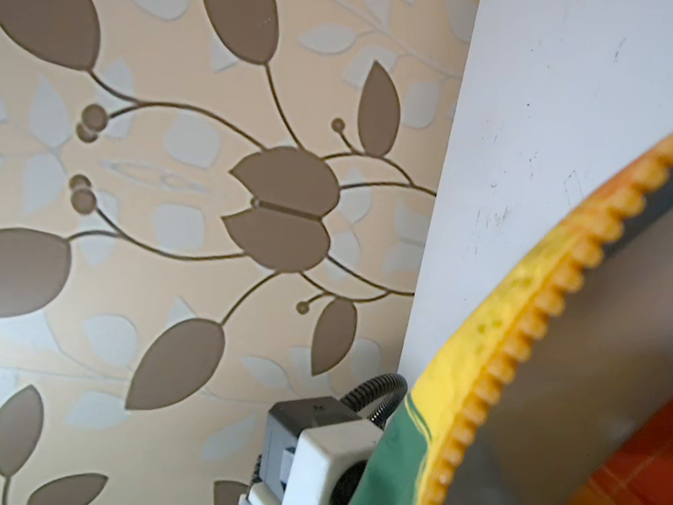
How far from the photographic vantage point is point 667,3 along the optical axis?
221 millimetres

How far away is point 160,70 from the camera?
0.59 metres

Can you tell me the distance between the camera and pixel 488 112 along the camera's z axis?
0.44 meters

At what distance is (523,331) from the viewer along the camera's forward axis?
0.06 meters

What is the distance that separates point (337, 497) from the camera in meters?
0.16

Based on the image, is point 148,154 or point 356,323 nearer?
point 148,154

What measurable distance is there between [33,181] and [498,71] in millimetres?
533

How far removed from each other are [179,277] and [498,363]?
59.3cm

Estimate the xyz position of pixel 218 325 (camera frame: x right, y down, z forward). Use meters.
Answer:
(-0.149, 0.093, 0.624)

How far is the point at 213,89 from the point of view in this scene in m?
0.60

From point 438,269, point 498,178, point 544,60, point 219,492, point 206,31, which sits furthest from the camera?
point 219,492

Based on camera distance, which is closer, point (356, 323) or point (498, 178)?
point (498, 178)

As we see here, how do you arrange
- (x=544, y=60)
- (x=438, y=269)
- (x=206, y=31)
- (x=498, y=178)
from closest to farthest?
(x=544, y=60)
(x=498, y=178)
(x=438, y=269)
(x=206, y=31)

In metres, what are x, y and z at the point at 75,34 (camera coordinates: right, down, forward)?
(-0.282, -0.224, 0.583)

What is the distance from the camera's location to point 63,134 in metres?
0.59

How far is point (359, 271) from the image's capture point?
634mm

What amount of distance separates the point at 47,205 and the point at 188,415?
29.2 cm

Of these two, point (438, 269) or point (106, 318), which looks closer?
point (438, 269)

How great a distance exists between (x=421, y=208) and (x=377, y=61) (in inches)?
7.41

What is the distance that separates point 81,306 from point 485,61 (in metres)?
0.55

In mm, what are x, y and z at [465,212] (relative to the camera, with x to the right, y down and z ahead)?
(134, -38, 445)

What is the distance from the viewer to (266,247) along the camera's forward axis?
2.035ft

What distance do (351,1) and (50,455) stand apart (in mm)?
663
